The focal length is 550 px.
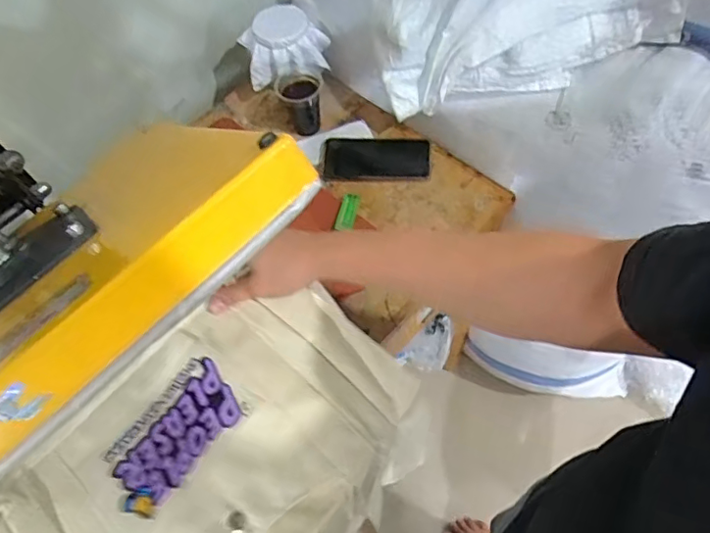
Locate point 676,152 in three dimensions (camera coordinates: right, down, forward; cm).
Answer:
(39.5, -14.1, 67.1)

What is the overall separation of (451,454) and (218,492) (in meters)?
1.055

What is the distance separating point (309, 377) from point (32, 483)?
9.95 inches

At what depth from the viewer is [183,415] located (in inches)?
19.40

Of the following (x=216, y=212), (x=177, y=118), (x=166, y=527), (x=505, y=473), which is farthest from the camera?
(x=505, y=473)

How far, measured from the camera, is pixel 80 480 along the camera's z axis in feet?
1.579

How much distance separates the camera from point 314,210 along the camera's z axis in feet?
2.620

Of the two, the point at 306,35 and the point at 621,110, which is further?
the point at 306,35

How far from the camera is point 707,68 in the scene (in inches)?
26.97

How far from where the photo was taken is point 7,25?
71.5 cm

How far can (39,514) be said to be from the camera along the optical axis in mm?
460

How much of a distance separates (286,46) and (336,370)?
22.20 inches

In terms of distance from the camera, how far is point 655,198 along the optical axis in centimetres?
71.4

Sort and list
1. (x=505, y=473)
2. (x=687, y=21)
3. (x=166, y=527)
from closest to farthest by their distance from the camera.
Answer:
(x=166, y=527) → (x=687, y=21) → (x=505, y=473)

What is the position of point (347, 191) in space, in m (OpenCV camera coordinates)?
(-0.011, -0.113, 0.823)

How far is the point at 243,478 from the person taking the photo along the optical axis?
0.454 meters

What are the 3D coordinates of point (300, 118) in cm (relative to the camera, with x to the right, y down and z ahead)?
(-8.6, -23.4, 85.9)

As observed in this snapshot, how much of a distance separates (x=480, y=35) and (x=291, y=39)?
29.4cm

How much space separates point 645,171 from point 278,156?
1.833ft

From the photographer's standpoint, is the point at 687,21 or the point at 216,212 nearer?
the point at 216,212

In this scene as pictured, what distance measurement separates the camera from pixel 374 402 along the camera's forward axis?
49.6cm

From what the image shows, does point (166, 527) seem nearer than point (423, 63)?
Yes

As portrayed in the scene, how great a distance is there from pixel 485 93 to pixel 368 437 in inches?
20.48
